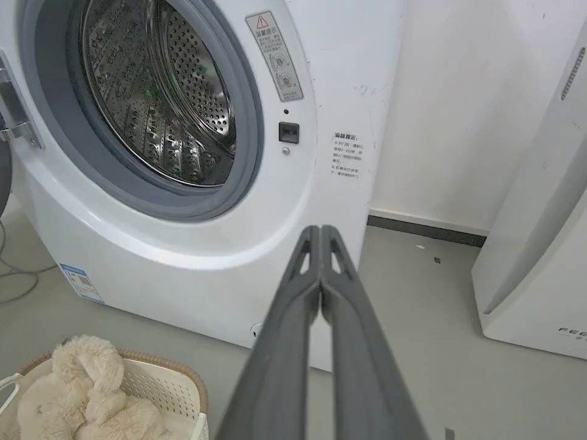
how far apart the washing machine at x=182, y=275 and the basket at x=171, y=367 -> 14 cm
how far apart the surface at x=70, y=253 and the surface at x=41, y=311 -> 25 cm
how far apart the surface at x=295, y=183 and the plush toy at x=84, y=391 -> 43 cm
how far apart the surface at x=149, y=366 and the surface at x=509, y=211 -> 72 cm
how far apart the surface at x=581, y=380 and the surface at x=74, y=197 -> 103 cm
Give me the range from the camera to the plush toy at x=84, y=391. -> 44 cm
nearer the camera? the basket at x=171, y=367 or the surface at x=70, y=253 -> the basket at x=171, y=367
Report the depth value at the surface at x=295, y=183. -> 36 cm
